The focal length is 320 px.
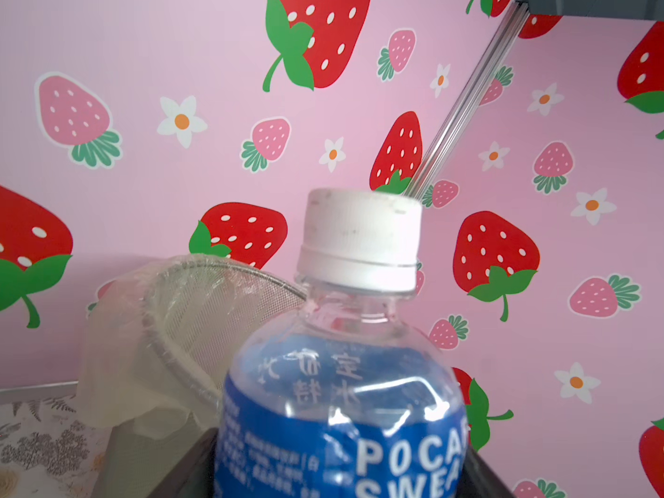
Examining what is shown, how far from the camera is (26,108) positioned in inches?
13.47

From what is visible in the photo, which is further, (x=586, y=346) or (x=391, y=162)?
(x=391, y=162)

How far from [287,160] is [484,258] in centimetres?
46.3

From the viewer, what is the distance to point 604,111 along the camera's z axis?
0.60 metres

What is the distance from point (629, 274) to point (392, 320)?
2.179ft

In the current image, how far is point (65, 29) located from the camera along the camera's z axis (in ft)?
1.10

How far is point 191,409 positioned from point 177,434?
0.112ft

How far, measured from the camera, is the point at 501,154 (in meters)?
0.71

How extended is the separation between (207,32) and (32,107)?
0.685ft

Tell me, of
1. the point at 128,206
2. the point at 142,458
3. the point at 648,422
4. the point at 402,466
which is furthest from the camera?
the point at 648,422

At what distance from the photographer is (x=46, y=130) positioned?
0.36m

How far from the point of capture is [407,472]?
0.06 metres

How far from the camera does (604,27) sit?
624 mm

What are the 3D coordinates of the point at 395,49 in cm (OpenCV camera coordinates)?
(11.6, -33.9, 59.5)

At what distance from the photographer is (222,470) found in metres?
0.07

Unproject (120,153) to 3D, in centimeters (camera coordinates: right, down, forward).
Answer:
(-27.1, -11.4, 41.1)

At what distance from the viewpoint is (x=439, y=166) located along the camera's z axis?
2.610 ft

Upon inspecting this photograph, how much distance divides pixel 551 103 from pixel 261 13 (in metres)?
0.59

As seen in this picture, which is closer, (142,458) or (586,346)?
(142,458)

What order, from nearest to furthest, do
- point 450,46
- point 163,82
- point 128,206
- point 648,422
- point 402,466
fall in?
1. point 402,466
2. point 163,82
3. point 128,206
4. point 648,422
5. point 450,46

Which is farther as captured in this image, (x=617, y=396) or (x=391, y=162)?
(x=391, y=162)

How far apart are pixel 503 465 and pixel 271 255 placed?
599mm

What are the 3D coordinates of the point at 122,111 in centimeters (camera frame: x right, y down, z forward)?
(-25.5, -15.6, 39.4)
